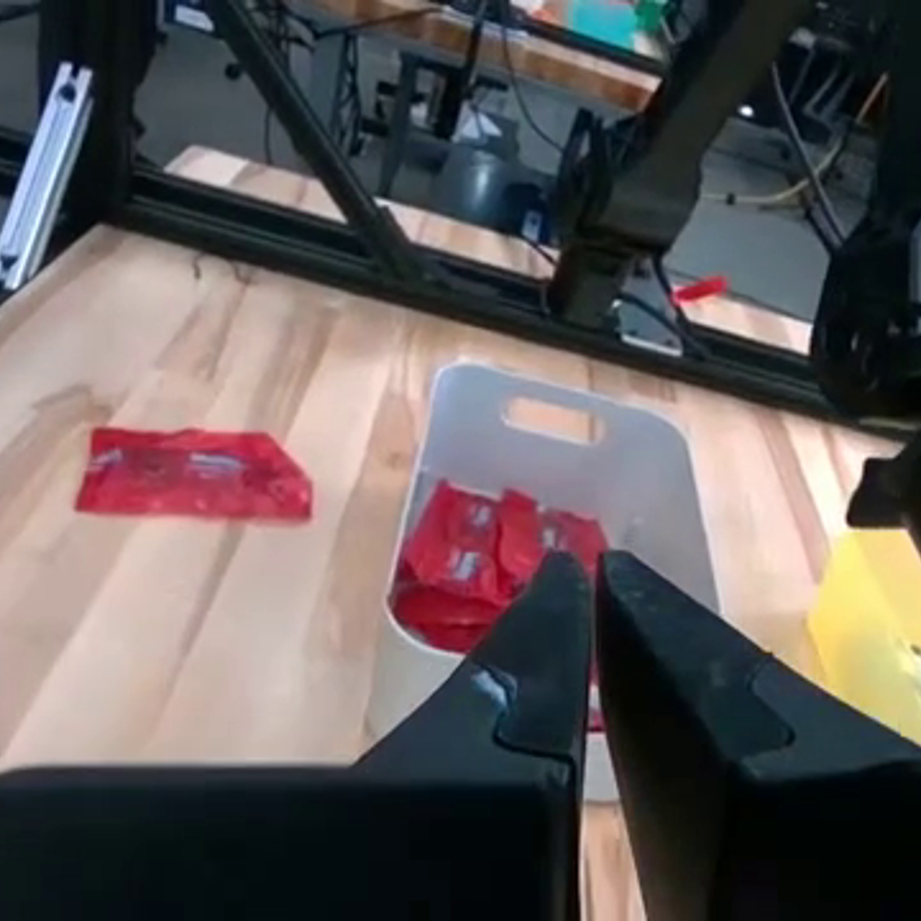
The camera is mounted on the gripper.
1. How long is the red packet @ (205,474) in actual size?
4.2 inches
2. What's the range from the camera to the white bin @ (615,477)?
18.6 inches
